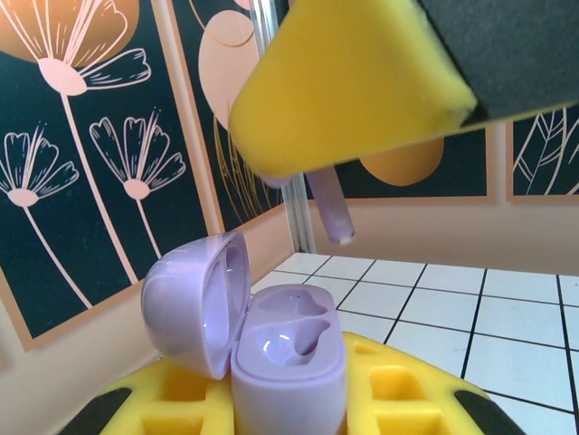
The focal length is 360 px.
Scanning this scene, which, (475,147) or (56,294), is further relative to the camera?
(475,147)

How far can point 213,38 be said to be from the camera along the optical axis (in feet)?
2.182

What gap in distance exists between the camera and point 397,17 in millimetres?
49

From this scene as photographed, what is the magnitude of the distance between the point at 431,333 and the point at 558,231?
0.323 metres

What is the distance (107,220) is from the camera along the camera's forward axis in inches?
19.86

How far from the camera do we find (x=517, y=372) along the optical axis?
394 mm

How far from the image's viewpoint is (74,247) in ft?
1.535

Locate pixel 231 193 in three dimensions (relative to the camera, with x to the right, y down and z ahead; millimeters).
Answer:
(-113, -52, 713)

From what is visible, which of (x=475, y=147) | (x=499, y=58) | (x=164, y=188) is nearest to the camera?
(x=499, y=58)

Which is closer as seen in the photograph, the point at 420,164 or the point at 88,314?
the point at 88,314

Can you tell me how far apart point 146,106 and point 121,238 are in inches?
8.15

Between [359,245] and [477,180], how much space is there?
283 millimetres

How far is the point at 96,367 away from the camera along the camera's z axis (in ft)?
1.607

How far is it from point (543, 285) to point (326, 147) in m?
0.626

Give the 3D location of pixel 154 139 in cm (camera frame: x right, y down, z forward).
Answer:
(-21.2, -12.7, 56.6)

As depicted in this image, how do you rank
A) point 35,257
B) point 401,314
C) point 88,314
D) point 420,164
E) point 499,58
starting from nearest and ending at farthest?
point 499,58 < point 35,257 < point 88,314 < point 401,314 < point 420,164

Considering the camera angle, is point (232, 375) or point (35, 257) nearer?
point (232, 375)

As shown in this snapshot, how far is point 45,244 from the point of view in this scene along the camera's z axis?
0.440 m

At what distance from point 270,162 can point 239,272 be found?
0.110 feet

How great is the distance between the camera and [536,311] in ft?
1.599

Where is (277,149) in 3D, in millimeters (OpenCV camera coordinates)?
(-2, -13, 65)

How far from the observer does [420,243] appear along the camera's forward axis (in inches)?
29.37

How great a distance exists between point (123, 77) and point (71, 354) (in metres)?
0.392
